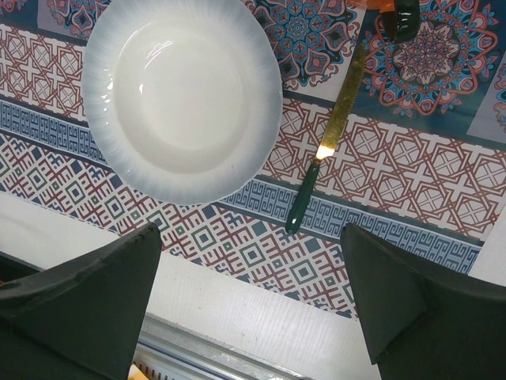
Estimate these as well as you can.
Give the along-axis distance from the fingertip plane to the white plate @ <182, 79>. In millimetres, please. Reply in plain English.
Along the tool axis, the white plate @ <182, 79> sits beyond the tool tip by 208mm.

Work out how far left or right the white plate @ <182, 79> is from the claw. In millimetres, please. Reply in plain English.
The left/right gap between the gripper fingers and the white plate @ <182, 79> measures 73mm left.

